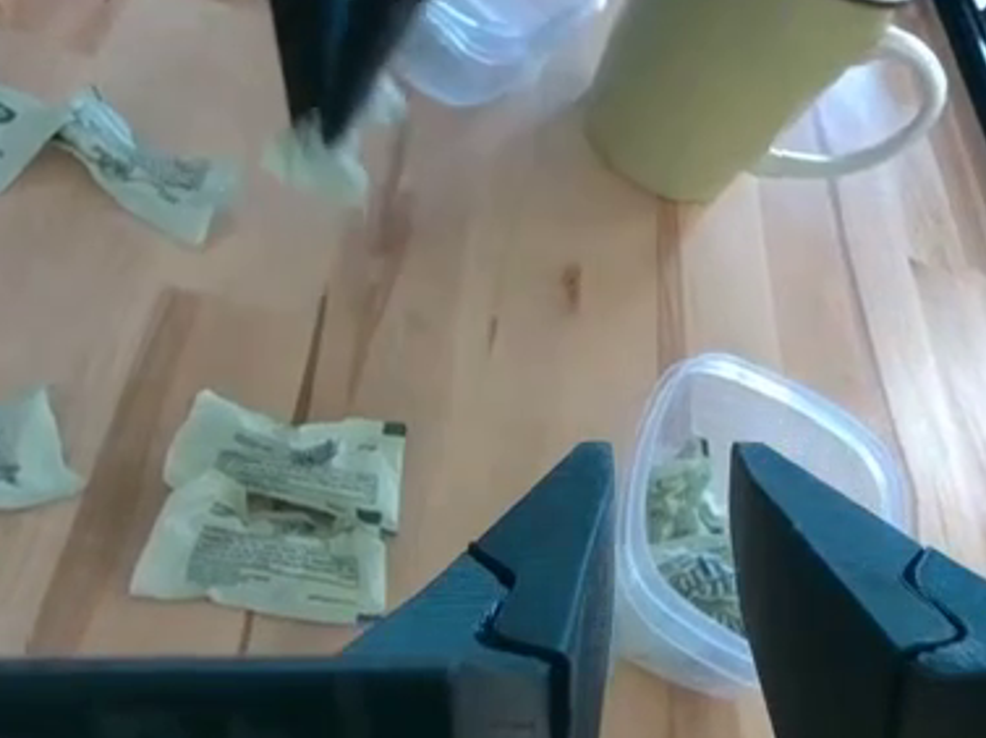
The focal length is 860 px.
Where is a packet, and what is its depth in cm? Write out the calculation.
Location: (252, 553)
Edge pixels: (153, 530), (383, 564)
Size in the image = √((383 − 153)² + (564 − 530)²) = 232 px
Physical size ≈ 5.5 cm
Depth = focal length × physical size ÷ size in the image = 860 × 5.5 ÷ 232 = 20.4 cm
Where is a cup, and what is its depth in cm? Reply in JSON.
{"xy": [757, 9], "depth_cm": 28.2}
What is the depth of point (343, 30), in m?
0.20
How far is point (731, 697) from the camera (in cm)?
25.1
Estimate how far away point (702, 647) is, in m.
0.20
